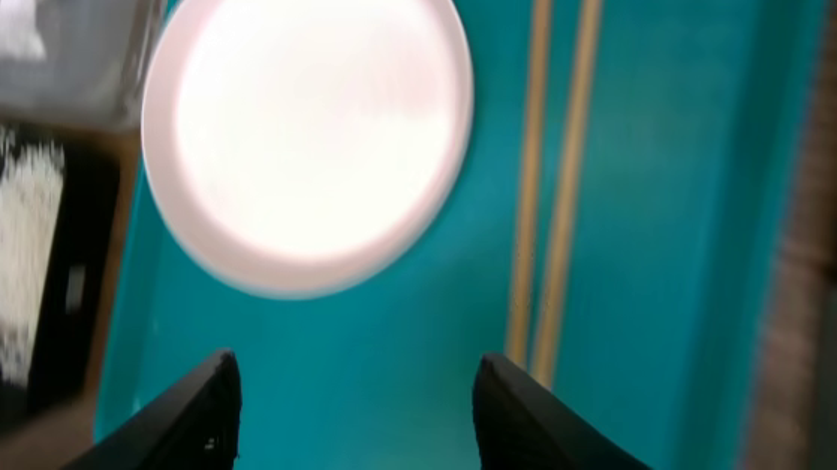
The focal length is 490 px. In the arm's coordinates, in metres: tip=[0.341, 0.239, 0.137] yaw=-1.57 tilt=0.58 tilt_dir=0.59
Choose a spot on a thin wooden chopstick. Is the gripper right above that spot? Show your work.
Thin wooden chopstick: pixel (577, 118)
Spot straight below the gripper: (459, 286)
Offset right in the picture: about 0.051 m
Offset up in the picture: about 0.075 m
Picture right, in the arm's axes = (cos(yaw), sin(yaw)) = (cos(-1.57), sin(-1.57)) = (0.001, -1.000)
Picture up, in the arm's axes = (-sin(yaw), cos(yaw)) = (1.000, 0.001)
Move = offset right * picture right + offset up * picture up = 0.051 * (0.001, -1.000) + 0.075 * (1.000, 0.001) = (0.075, -0.051) m
Target = tip + move = (0.341, 0.239) + (0.075, -0.051) = (0.416, 0.188) m
Distance to move = sqrt(0.075^2 + (-0.051)^2) = 0.091 m
Lined up (within 0.02 m)? 0.091 >= 0.02, so no
